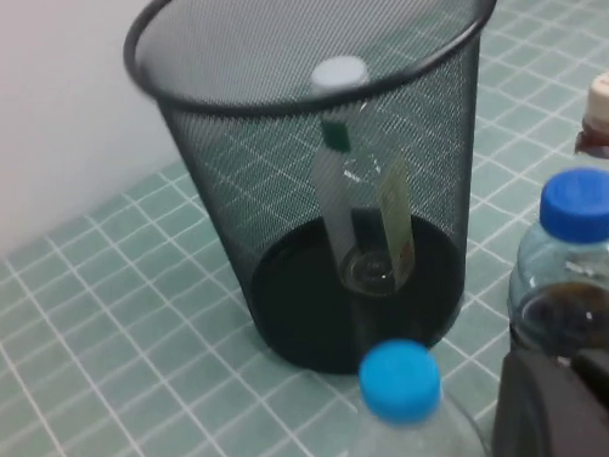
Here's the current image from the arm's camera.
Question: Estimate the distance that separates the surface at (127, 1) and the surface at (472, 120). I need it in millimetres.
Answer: approximately 387 millimetres

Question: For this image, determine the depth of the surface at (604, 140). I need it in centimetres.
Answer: approximately 51 centimetres

